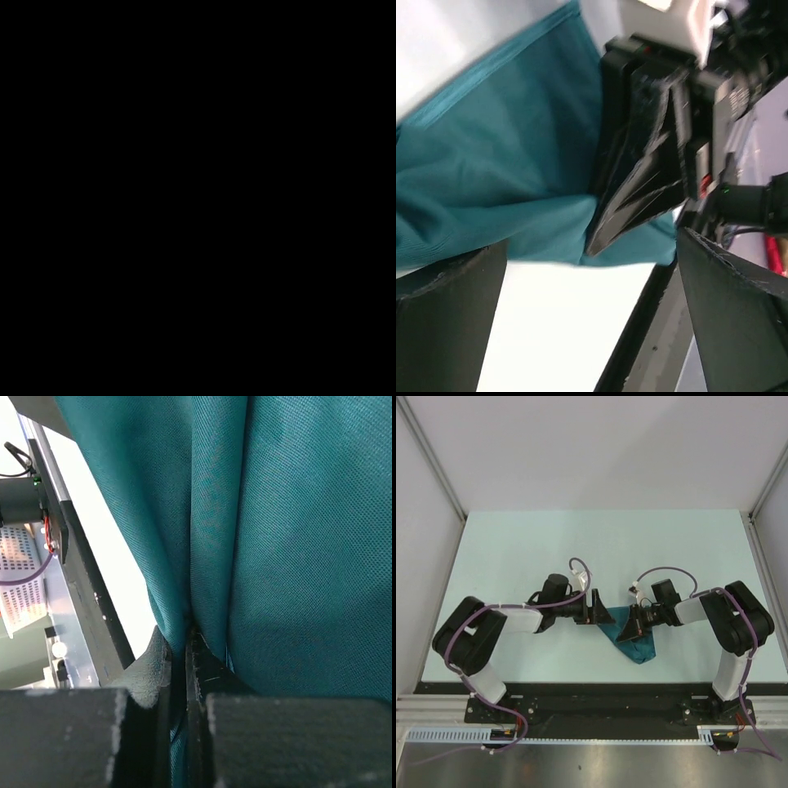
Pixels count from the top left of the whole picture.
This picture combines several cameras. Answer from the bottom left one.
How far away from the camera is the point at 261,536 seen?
4.85 inches

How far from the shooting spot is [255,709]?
0.113 ft

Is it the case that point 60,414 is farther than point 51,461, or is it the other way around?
point 51,461

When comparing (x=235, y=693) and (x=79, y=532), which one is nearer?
(x=235, y=693)

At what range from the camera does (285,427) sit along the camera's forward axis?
0.105 metres

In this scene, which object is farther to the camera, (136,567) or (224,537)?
(136,567)

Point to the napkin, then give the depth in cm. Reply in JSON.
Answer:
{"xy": [311, 543], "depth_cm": 10.6}

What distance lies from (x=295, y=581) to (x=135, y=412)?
0.089 meters

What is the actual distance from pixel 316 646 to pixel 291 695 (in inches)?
3.28

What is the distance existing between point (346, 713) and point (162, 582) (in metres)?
0.098

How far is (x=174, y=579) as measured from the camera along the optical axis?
0.427 ft

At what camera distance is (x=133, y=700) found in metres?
0.039

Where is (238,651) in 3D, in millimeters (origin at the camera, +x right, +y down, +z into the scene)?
(19, 27, 147)

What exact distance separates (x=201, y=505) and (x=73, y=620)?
1.511 feet

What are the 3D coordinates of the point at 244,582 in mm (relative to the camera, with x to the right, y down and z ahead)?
(20, -4, 137)

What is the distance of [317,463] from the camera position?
0.098 metres

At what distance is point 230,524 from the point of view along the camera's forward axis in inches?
5.13

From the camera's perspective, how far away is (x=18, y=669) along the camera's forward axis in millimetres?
1826
